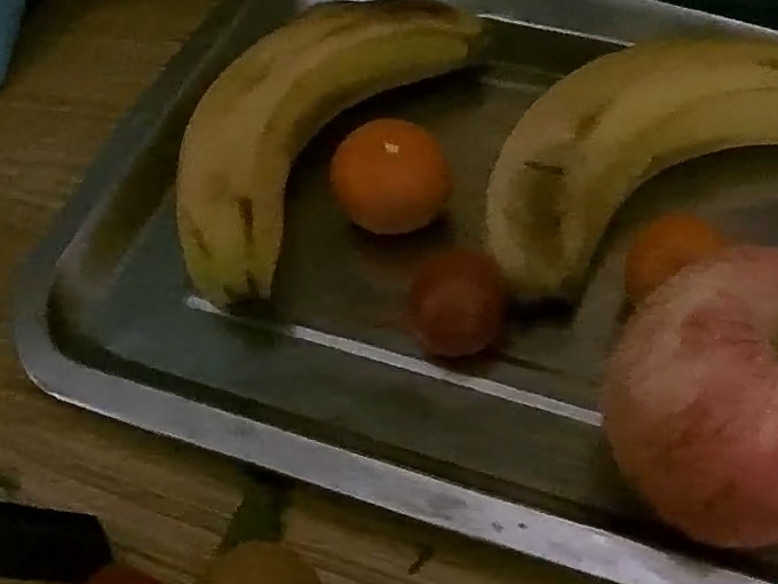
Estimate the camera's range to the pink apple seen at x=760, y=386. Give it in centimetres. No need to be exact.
around 14 cm
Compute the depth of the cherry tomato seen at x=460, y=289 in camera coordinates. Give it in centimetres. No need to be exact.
around 20 cm
